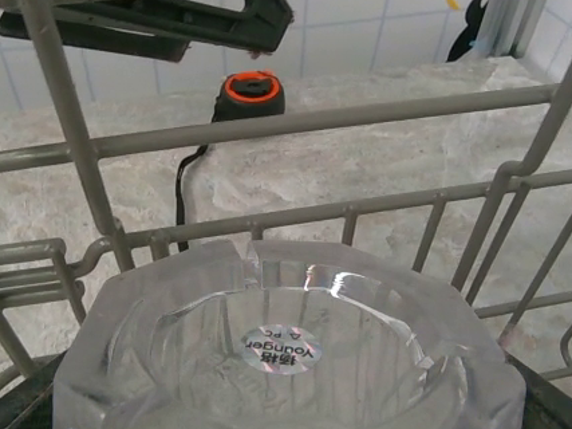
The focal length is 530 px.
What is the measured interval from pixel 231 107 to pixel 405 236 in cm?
17.0

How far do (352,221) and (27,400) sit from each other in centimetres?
10.9

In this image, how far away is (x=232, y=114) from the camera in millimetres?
421

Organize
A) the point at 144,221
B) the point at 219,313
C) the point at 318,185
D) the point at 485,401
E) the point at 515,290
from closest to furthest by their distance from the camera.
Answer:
the point at 485,401, the point at 219,313, the point at 515,290, the point at 144,221, the point at 318,185

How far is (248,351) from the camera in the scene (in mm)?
93

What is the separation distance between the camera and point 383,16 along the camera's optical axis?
1.787 feet

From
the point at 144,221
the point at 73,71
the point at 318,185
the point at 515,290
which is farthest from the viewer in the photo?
the point at 73,71

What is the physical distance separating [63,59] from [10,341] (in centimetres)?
11.3

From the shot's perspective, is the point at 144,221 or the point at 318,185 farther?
the point at 318,185

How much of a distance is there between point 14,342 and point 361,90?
0.393 metres

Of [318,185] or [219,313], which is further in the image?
[318,185]

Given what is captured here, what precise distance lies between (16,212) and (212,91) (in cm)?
20.2

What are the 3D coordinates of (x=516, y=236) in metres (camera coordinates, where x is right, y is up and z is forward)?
(0.162, -0.015, 0.373)

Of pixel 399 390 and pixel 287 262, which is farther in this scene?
pixel 287 262

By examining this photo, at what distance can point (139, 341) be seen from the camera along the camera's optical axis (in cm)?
8.6

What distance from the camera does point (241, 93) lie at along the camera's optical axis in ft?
1.377

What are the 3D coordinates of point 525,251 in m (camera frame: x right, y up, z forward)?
(0.164, -0.025, 0.365)

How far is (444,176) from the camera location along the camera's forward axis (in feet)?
1.361

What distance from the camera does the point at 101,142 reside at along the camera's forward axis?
0.369 ft

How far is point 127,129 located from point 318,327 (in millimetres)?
379

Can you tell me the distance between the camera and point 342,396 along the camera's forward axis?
0.084 meters

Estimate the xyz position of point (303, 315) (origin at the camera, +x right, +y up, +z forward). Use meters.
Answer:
(0.003, -0.019, 0.099)

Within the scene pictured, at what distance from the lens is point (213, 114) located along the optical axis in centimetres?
45.5
